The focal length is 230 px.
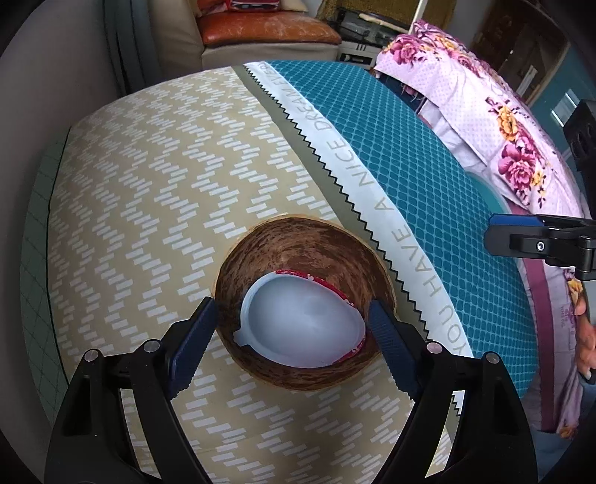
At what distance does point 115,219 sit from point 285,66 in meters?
0.323

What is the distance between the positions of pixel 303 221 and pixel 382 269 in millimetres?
54

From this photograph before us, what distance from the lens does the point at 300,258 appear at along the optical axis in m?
0.151

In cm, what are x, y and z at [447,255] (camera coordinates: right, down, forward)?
(15.2, 1.3, 18.6)

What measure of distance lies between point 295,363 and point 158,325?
0.310ft

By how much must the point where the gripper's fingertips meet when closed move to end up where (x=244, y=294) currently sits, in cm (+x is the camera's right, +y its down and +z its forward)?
(-2.9, -0.2, 0.8)

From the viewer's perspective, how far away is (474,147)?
414 millimetres

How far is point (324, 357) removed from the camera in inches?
4.61

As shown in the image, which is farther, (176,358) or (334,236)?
(334,236)

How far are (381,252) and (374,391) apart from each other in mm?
109

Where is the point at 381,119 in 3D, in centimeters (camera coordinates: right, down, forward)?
(11.9, -16.4, 25.8)

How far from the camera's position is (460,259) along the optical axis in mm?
188

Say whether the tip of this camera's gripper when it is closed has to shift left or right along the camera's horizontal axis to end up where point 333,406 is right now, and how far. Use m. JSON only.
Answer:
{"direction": "right", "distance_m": 0.029}

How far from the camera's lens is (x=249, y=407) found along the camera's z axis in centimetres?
11.8

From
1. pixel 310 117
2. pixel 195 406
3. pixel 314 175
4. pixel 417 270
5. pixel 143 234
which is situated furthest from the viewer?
pixel 310 117

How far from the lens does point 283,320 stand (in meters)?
0.126

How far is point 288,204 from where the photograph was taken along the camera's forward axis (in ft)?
0.593

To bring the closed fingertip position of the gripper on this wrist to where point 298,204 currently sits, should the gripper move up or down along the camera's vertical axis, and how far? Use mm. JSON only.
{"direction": "up", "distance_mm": 65}

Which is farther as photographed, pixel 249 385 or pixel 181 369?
pixel 249 385

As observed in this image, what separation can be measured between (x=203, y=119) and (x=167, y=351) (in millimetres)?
227

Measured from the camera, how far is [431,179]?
0.745ft

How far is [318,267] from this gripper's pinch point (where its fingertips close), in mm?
32

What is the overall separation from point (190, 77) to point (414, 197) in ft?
1.095

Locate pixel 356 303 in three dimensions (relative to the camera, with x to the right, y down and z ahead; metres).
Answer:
(0.040, 0.038, 0.134)

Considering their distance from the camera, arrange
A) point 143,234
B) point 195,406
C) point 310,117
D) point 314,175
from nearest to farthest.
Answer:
point 195,406 < point 143,234 < point 314,175 < point 310,117

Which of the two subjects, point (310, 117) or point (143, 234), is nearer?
point (143, 234)

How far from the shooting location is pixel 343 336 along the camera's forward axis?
12.1 cm
